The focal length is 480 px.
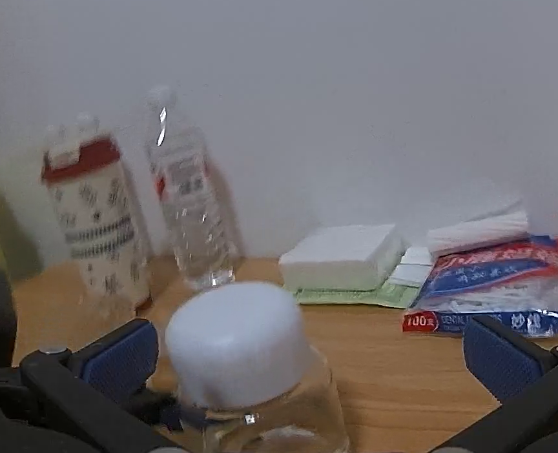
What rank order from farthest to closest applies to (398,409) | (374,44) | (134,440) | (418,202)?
(418,202), (374,44), (398,409), (134,440)

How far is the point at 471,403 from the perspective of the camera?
9.95 inches

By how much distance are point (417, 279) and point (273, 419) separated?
25.7 cm

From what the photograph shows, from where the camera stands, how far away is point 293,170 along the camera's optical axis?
513mm

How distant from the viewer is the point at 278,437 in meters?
0.192

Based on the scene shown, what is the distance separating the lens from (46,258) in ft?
2.801

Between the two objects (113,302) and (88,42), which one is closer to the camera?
(113,302)

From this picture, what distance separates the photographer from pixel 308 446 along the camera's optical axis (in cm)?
19.8

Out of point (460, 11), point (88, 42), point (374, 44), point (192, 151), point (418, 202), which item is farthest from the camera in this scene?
point (88, 42)

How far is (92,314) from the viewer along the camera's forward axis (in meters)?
0.520

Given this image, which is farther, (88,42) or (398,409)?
(88,42)

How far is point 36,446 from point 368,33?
0.436m

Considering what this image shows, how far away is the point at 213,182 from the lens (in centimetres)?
57.2

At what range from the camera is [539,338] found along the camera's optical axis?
0.921ft

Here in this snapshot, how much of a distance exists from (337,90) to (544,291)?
272 mm

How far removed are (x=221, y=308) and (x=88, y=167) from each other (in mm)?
289

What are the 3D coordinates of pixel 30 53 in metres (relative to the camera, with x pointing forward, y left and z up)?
(0.675, 0.413, 0.278)

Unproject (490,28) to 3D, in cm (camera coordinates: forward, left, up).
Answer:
(36.2, -18.1, 17.2)

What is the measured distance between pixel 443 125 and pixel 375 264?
0.143 m

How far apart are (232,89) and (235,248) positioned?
0.195 metres

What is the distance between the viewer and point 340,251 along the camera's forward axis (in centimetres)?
43.5

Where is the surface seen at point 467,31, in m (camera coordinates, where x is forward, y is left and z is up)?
(0.374, -0.164, 0.171)

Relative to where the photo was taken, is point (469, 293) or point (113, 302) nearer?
point (469, 293)
